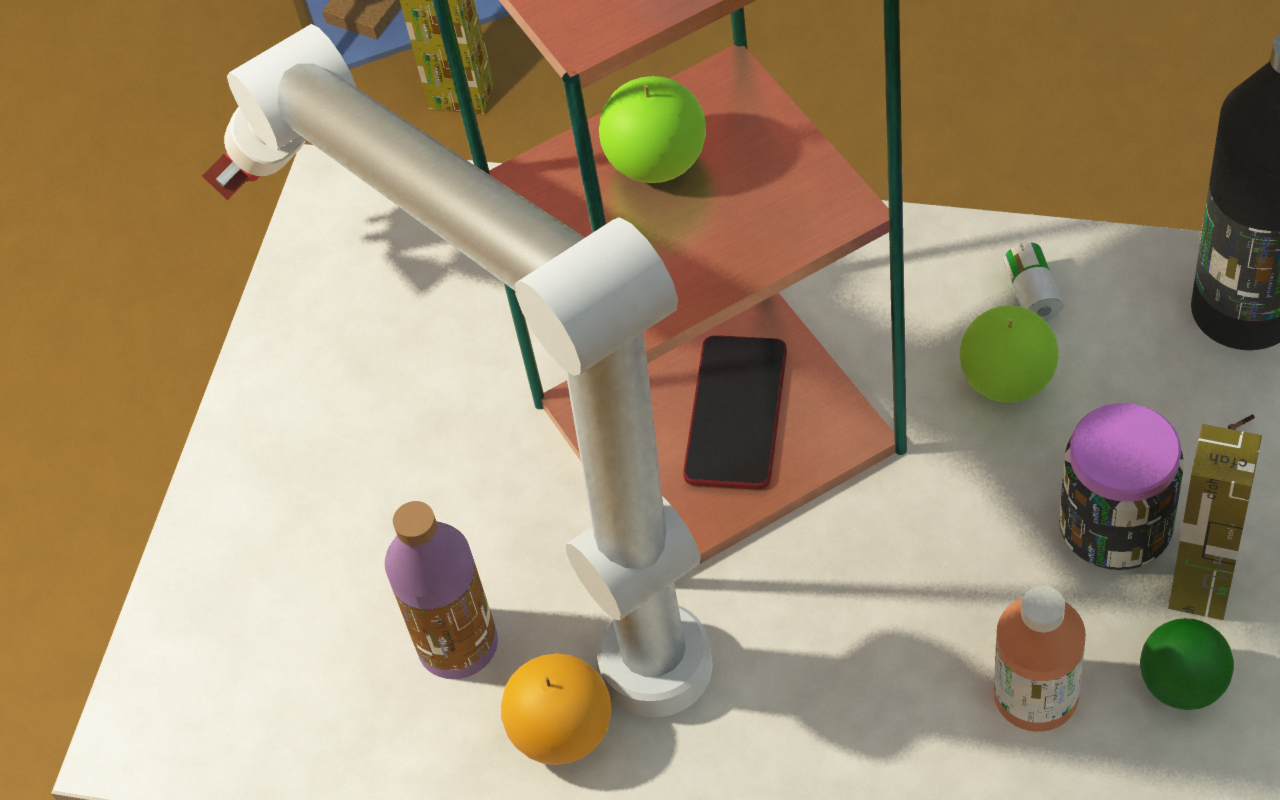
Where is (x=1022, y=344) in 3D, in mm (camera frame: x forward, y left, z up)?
(1798, -302, 44)

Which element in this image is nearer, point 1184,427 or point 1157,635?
point 1157,635

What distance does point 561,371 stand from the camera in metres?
1.916

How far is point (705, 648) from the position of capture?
1.714 metres

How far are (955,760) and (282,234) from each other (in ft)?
2.547

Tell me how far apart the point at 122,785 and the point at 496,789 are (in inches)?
11.40

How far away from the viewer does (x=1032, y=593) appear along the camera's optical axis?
1597 mm

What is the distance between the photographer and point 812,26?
3013 millimetres

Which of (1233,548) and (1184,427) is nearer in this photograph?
(1233,548)

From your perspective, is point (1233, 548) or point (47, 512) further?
point (47, 512)

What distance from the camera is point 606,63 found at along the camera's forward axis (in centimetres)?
132.2

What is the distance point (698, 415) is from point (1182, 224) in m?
1.121

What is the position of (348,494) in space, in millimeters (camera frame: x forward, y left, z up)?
(1868, 239, -77)

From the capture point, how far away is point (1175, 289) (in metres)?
1.898

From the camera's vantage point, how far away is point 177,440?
107.75 inches

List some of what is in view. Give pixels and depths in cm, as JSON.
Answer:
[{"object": "phone", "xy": [735, 412], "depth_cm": 184.8}, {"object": "jar", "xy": [1121, 486], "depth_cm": 166.5}]

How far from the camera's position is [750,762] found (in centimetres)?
169.4

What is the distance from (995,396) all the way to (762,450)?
19.1cm
